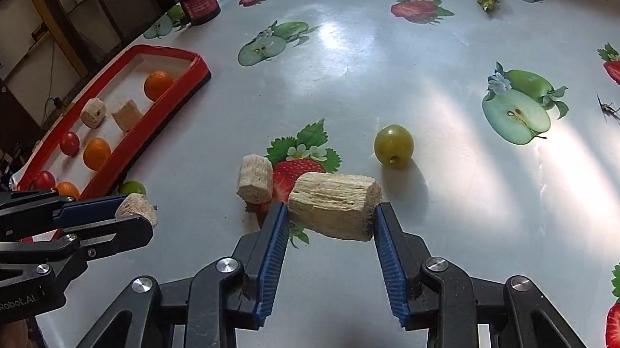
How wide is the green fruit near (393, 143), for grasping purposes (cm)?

2.5

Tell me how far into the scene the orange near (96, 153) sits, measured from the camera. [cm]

23.0

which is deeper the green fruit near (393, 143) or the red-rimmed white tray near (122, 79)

red-rimmed white tray

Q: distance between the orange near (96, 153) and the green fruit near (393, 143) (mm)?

285

